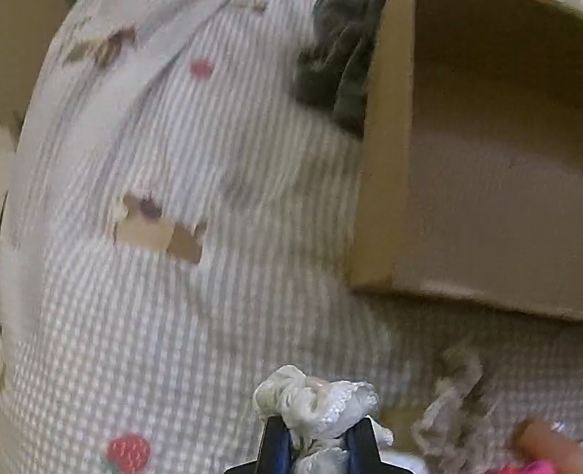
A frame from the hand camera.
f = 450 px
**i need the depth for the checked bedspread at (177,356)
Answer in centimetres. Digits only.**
23.7

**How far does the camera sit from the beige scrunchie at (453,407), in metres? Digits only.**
0.198

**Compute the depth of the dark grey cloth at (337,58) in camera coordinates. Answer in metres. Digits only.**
0.322

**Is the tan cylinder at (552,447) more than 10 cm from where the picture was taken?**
Yep.

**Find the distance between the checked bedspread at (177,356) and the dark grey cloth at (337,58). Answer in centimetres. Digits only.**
24.0

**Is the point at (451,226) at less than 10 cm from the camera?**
Nope.

